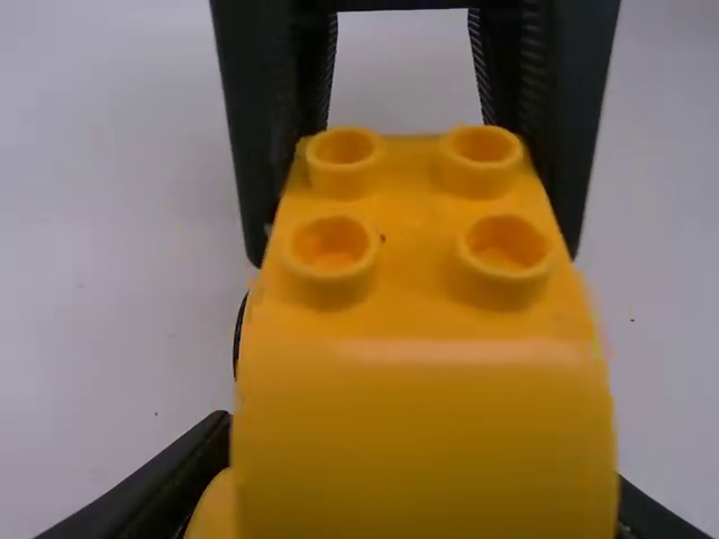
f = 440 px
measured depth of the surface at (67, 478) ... 10 centimeters.
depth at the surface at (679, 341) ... 12 centimeters.
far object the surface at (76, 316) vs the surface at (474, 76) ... The surface at (474, 76).
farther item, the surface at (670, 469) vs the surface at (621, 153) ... The surface at (621, 153).
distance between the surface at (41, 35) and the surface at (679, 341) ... 34 centimeters.
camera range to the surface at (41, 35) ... 25 centimeters.
